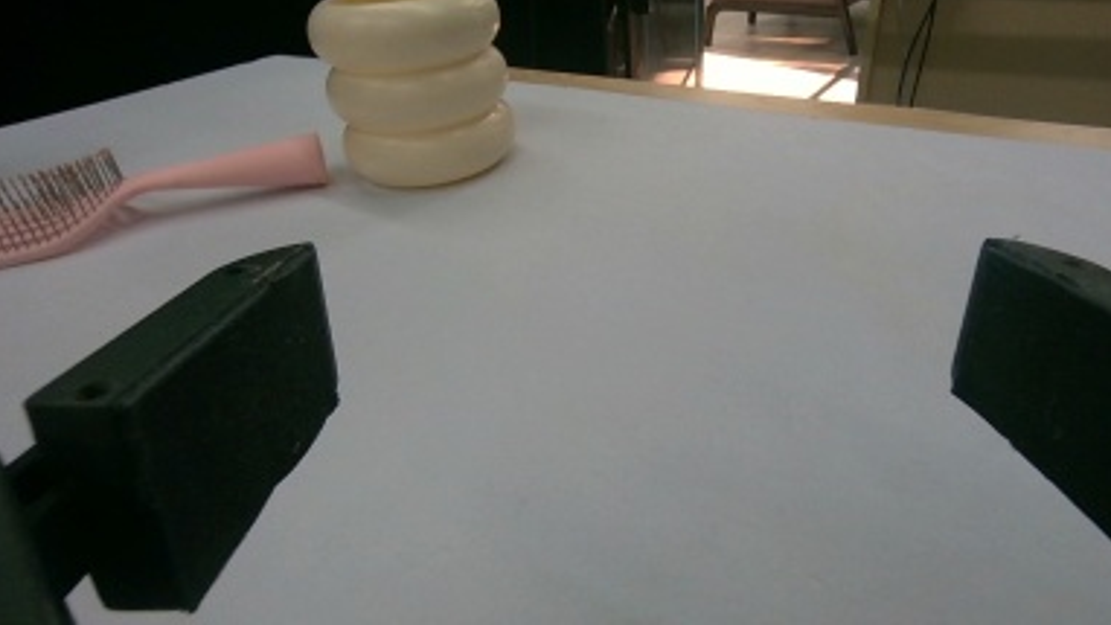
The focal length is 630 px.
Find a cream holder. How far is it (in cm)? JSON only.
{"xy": [405, 33], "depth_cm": 31.6}
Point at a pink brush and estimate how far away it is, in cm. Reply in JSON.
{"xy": [47, 207], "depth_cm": 34.3}
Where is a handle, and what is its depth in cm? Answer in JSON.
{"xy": [283, 164], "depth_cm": 36.1}
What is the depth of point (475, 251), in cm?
29.5
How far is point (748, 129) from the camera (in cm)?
40.5
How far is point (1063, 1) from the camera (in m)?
1.185
